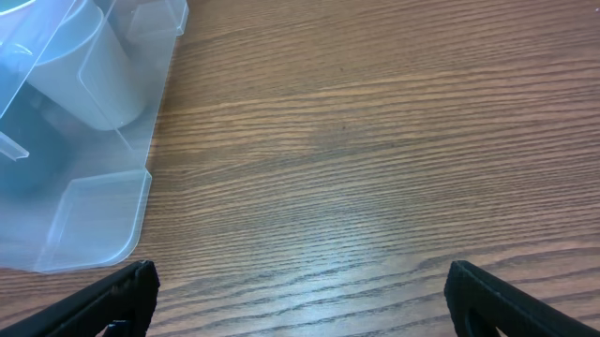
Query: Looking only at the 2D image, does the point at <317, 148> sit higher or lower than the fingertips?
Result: Higher.
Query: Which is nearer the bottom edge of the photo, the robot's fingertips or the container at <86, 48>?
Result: The robot's fingertips.
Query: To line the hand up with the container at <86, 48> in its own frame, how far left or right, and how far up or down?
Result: Left by 13.8 centimetres; up by 6.0 centimetres.
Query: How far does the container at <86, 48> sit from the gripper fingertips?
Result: 20.5 centimetres.
